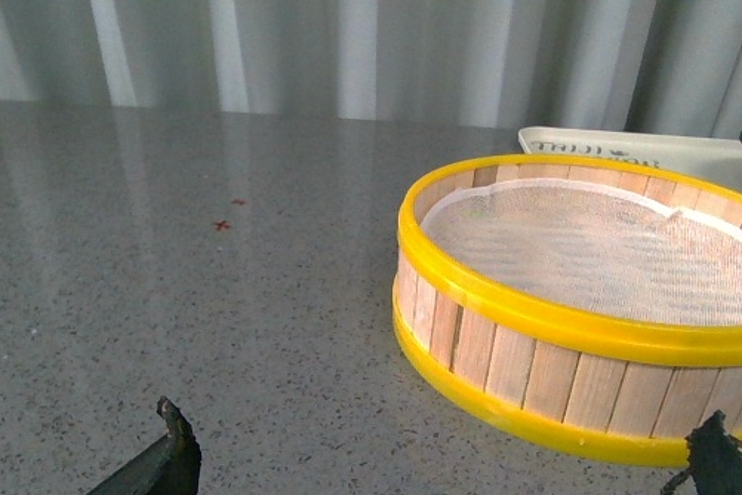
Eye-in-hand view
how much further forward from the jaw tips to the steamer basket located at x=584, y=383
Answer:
Roughly 11.6 cm ahead of the tips.
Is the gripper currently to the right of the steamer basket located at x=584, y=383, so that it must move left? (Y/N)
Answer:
N
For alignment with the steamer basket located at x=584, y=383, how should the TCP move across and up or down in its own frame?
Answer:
It's 7.1 cm to the right and 7.1 cm down.
